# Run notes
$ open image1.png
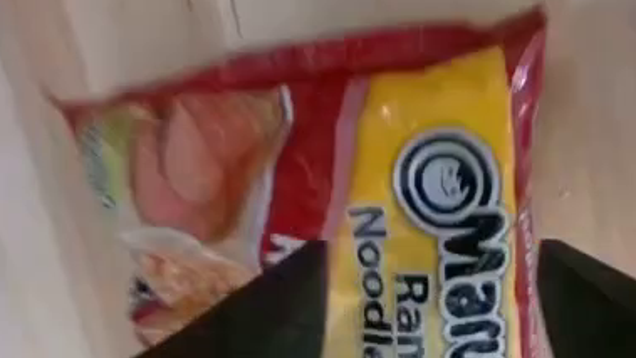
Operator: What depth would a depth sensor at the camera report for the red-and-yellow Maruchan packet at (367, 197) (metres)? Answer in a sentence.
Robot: The depth is 0.122 metres.
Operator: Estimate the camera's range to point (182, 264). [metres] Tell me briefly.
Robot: 0.146 metres.
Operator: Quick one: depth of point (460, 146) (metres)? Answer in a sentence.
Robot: It's roughly 0.114 metres from the lens.
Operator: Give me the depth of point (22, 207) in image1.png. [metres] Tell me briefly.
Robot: 0.191 metres or so.
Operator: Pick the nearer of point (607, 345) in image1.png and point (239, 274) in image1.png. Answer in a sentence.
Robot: Point (607, 345) in image1.png is nearer.
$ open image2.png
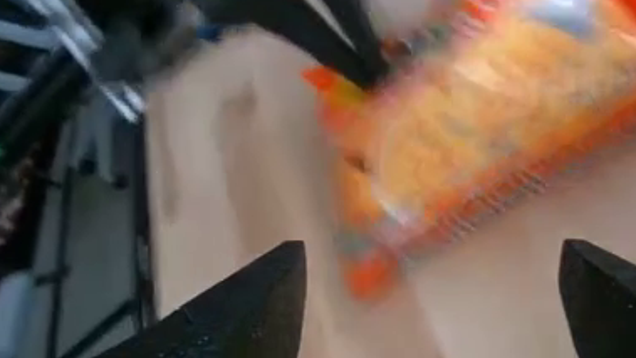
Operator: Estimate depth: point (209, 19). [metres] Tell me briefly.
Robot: Maybe 0.225 metres.
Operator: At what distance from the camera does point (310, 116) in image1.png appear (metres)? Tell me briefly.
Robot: Estimated at 0.121 metres.
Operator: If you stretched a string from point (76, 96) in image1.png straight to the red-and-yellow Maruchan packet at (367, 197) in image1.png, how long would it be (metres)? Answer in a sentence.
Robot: That's roughly 0.104 metres.
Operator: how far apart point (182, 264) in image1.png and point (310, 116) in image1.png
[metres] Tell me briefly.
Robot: Just about 0.054 metres.
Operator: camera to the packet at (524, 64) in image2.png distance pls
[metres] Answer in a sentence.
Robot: It's 0.168 metres away.
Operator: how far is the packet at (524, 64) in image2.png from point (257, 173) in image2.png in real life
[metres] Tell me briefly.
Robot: Straight line: 0.164 metres.
